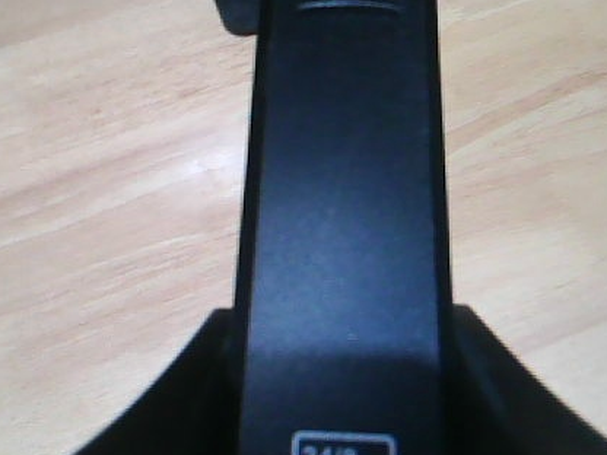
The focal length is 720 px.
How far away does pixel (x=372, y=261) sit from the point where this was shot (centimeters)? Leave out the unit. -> 9.9
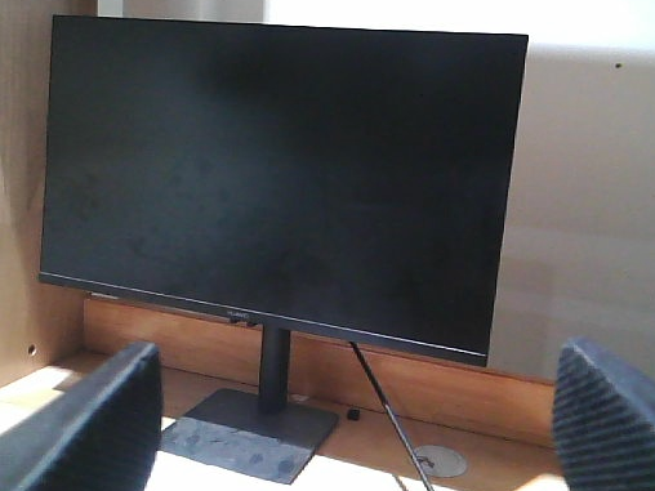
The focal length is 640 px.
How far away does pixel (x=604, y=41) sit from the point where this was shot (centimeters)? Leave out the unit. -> 90.1
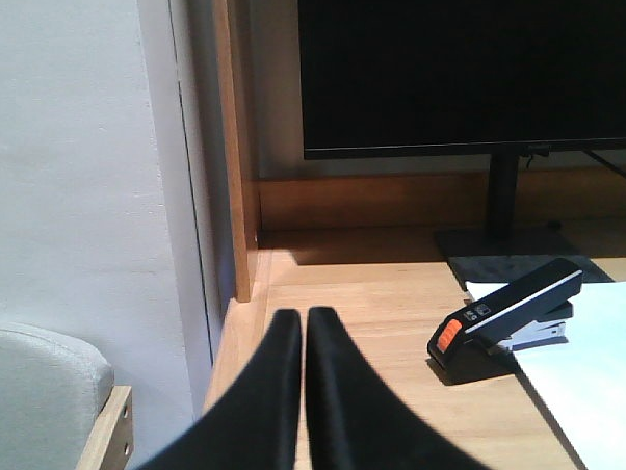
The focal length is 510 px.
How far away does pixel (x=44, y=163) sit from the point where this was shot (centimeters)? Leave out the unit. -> 52.0
